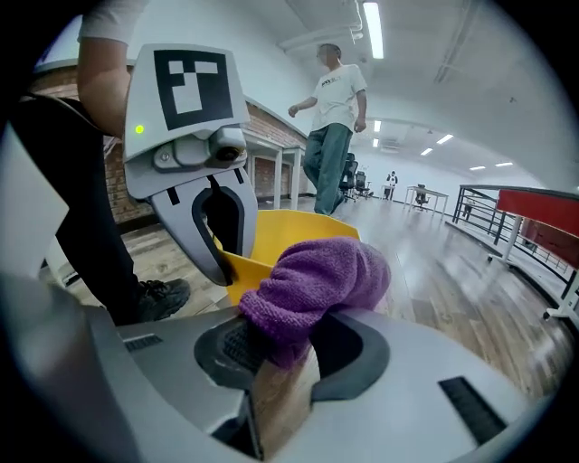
Looking at the spot at pixel [265, 109] and the spot at pixel [291, 298], the one further back is the spot at pixel [265, 109].
